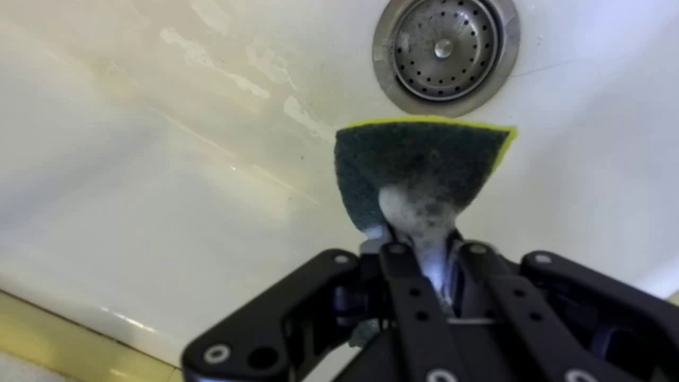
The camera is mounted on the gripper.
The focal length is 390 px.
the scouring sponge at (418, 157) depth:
146 millimetres
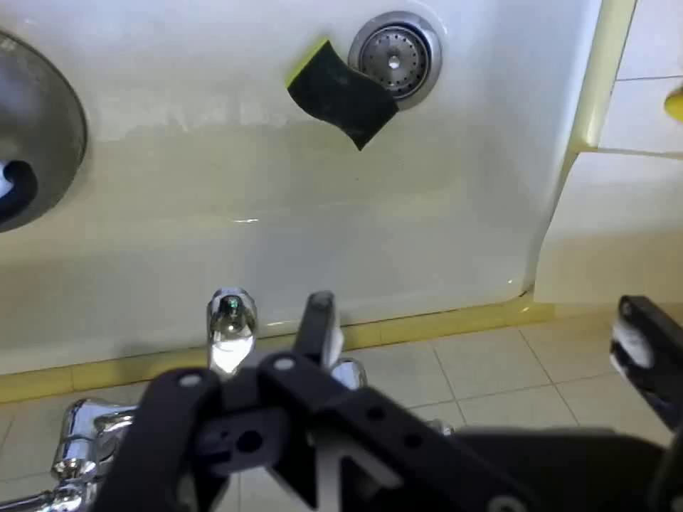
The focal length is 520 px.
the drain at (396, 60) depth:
603 millimetres
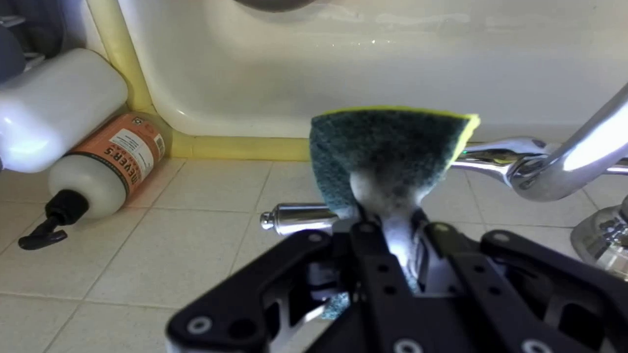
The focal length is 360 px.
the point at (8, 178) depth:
410 millimetres
